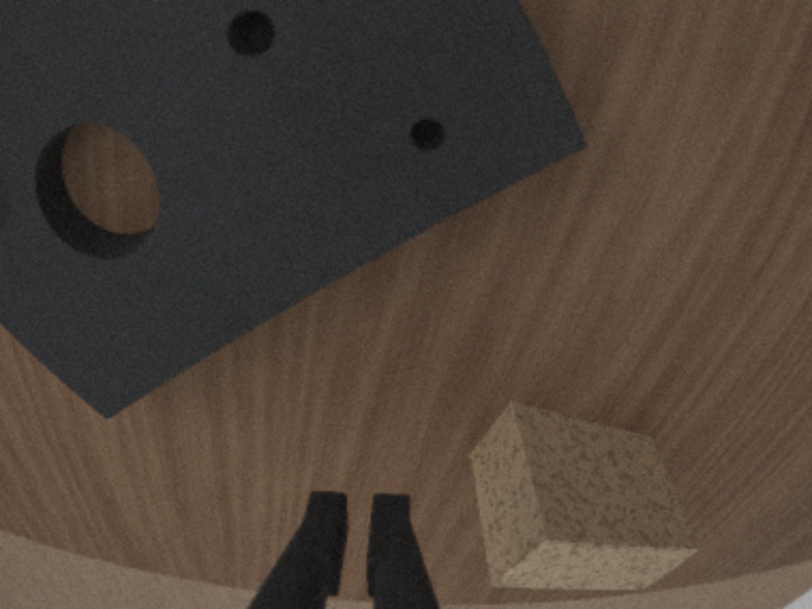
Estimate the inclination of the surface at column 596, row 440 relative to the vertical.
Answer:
0 degrees.
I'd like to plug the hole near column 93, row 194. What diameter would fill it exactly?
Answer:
37 mm.
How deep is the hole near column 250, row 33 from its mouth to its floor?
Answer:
12 mm.
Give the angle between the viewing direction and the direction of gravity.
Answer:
35 degrees.
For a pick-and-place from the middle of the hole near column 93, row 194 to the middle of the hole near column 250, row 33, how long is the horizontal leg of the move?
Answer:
56 mm.
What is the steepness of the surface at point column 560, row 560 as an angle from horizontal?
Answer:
0 degrees.
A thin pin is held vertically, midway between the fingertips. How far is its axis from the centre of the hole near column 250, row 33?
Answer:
93 mm.
